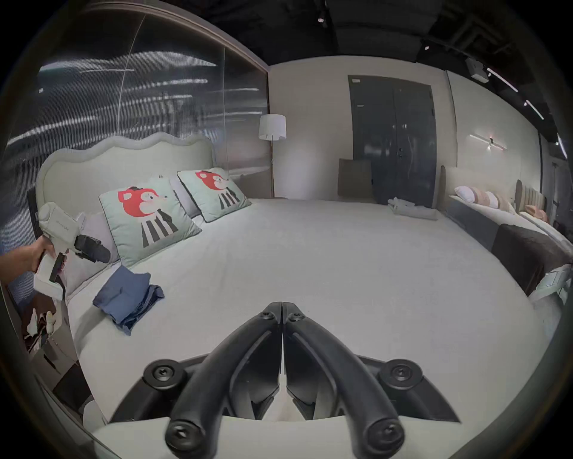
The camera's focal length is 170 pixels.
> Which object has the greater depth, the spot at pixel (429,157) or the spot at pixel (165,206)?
The spot at pixel (429,157), by depth.
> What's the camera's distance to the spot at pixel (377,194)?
2.46 meters, roughly.
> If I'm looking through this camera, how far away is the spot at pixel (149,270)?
Looks like 0.46 meters.
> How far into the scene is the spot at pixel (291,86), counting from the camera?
It's 2.21 meters away.
